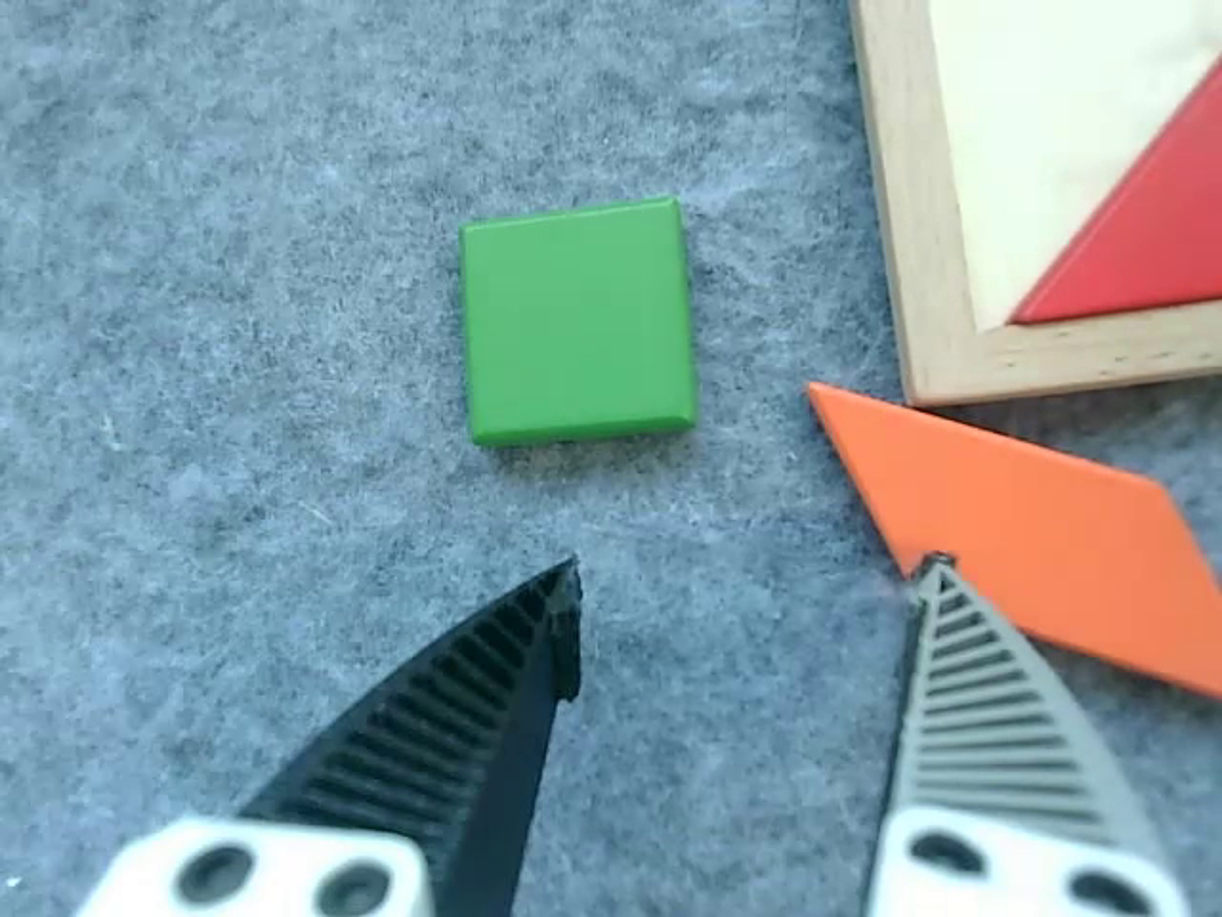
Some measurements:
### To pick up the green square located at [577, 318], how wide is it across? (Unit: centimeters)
About 3.4 cm

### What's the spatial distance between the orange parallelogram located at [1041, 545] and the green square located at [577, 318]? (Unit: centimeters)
About 7.2 cm

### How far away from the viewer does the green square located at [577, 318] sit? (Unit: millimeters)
About 129 mm

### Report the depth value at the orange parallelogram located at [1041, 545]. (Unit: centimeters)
About 11.7 cm

